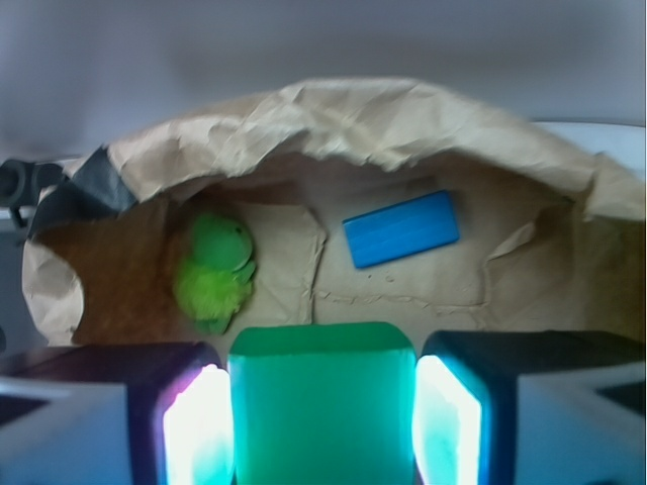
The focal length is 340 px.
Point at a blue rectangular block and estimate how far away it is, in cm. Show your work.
Pixel: (401, 228)
Edge pixels: (349, 245), (454, 214)
Size in pixels = √((454 − 349)² + (245 − 214)²) = 109 px
Real size ≈ 6.2 cm
Depth = focal length × real size / size in pixels = 340 × 6.2 / 109 = 19.3 cm
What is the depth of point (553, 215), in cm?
18.3
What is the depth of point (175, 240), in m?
0.223
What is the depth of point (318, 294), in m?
0.218
